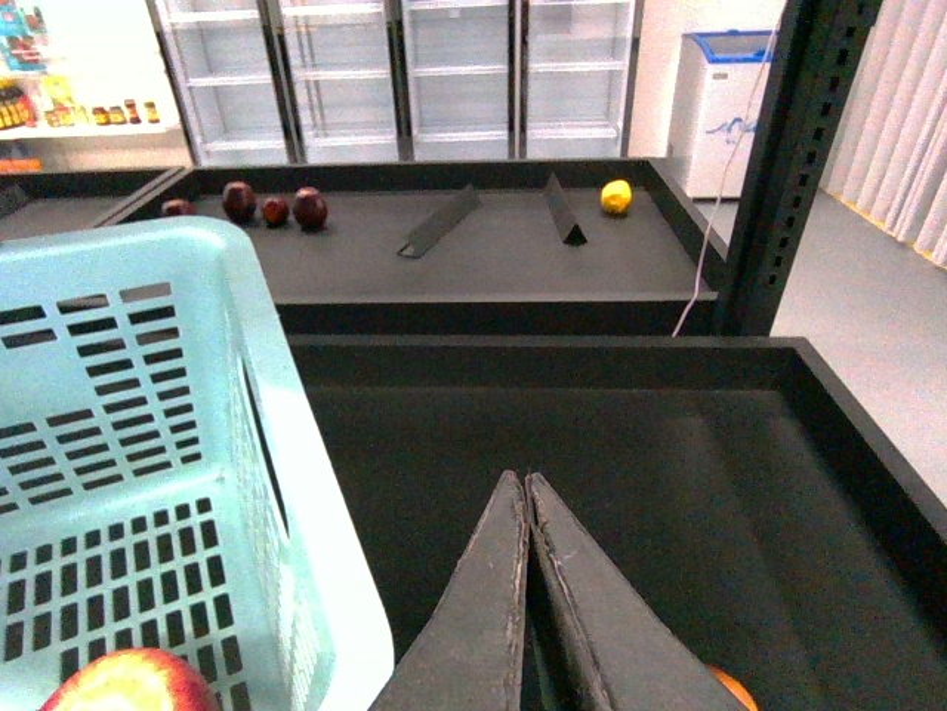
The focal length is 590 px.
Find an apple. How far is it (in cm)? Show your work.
Location: (311, 211)
Edge pixels: (310, 188), (310, 230)
Apparent size = 230 - 188 = 42 px
Physical size ~ 8.7 cm
Distance from the camera = focal length * physical size / apparent size = 590 * 8.7 / 42 = 122.2 cm
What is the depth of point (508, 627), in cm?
6.5
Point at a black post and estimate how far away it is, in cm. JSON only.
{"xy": [823, 36], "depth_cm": 58.8}
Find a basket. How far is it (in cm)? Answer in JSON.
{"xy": [175, 519], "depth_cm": 39.4}
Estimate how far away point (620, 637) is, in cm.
6.4
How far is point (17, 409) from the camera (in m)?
0.328
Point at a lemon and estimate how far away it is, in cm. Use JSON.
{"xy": [616, 193], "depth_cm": 129.6}
